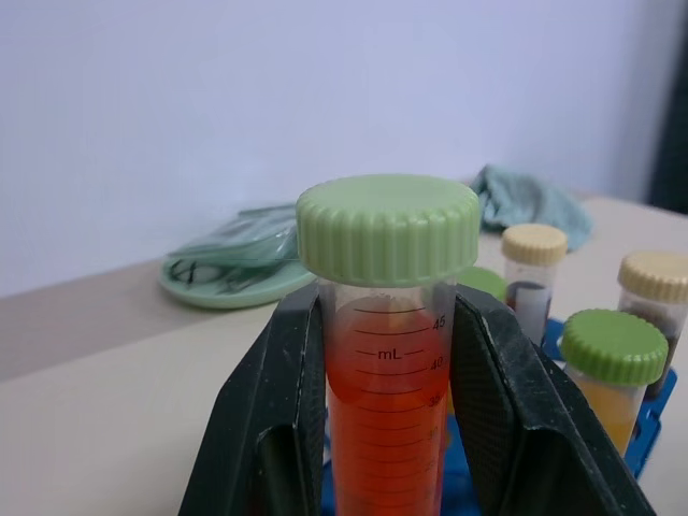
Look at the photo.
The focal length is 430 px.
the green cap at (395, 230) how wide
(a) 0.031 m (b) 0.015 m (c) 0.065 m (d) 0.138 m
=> (a)
